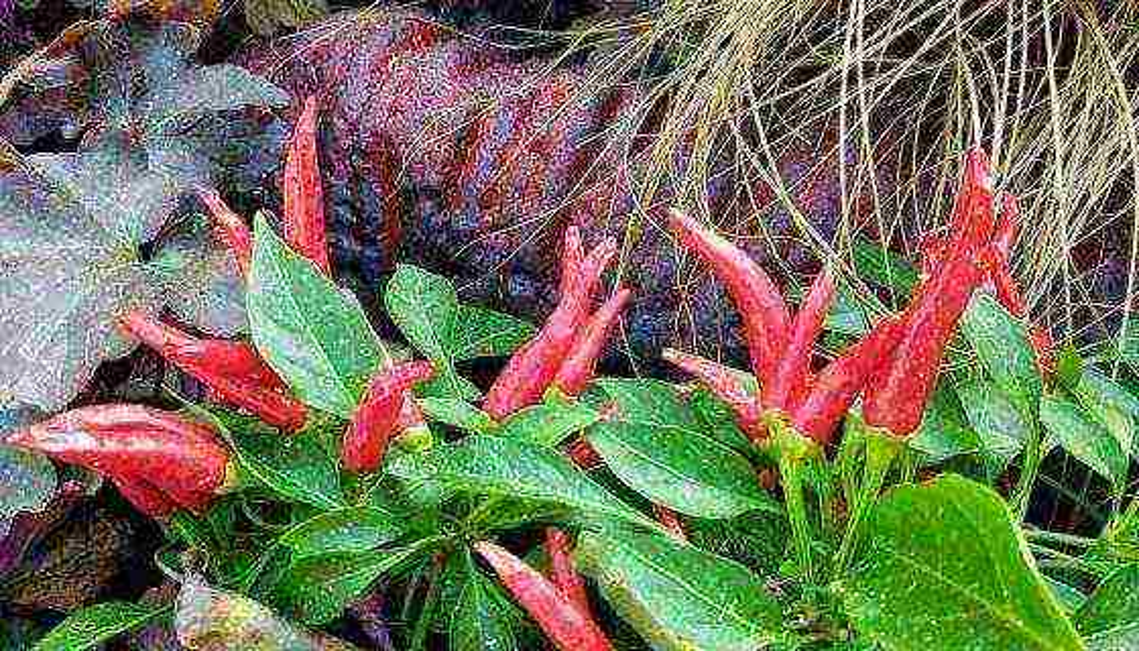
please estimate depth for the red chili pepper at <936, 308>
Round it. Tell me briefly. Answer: It's about 43 cm away.
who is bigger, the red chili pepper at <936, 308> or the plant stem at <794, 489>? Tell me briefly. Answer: I think the red chili pepper.
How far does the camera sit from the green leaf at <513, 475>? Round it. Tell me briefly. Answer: The depth is 44 cm.
